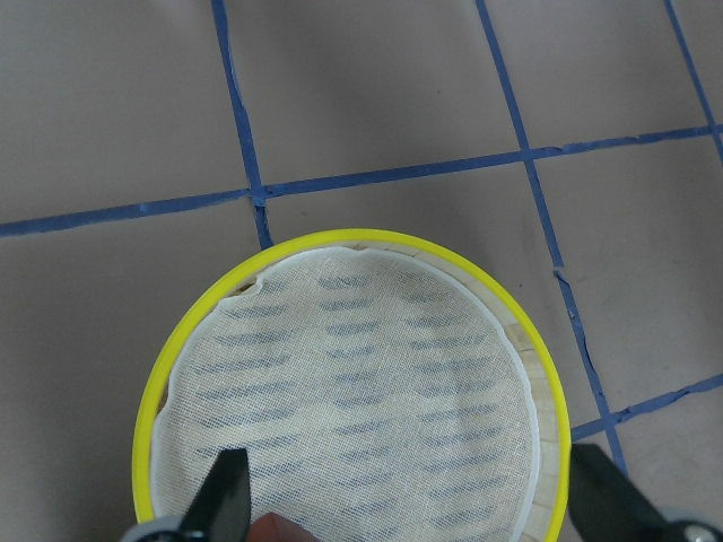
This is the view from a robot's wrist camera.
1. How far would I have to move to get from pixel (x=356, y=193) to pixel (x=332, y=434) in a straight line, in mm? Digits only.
197
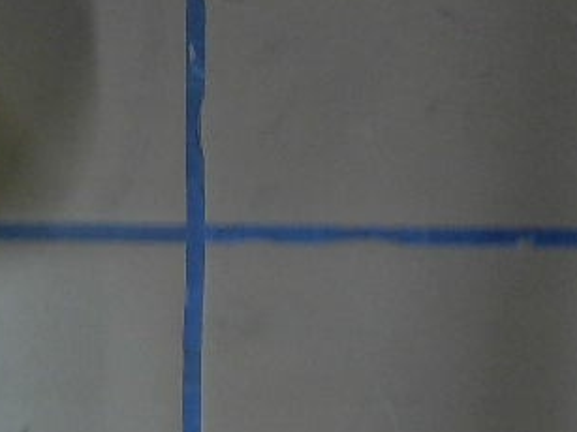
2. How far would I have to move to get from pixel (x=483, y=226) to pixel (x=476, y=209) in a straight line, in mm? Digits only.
10
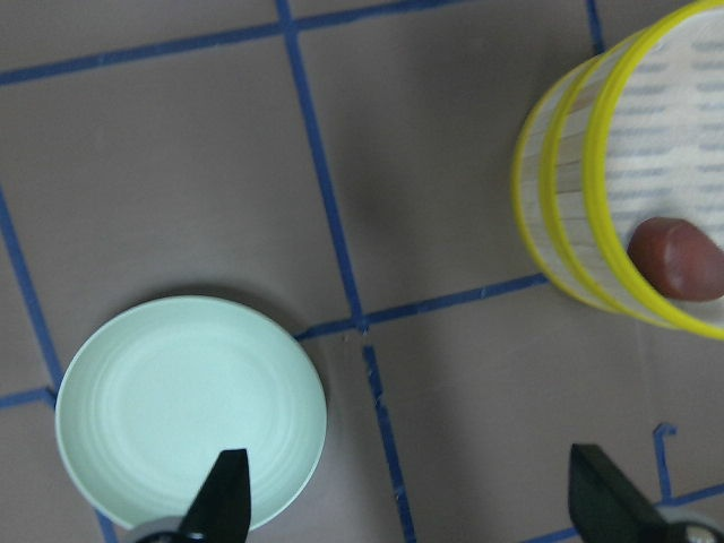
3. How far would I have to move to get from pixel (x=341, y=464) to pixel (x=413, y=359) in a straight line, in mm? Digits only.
110
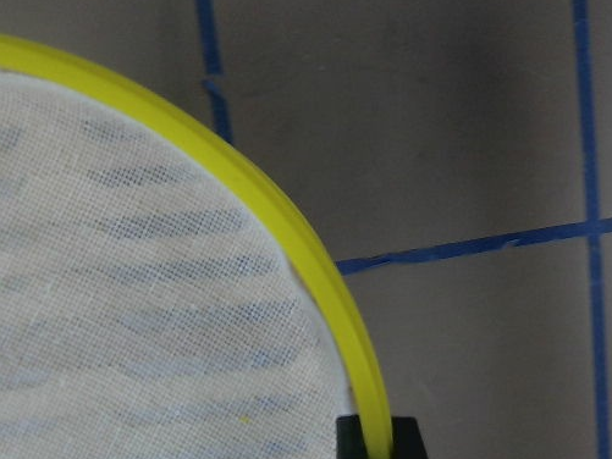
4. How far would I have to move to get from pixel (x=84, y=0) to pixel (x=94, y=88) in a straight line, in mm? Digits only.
257
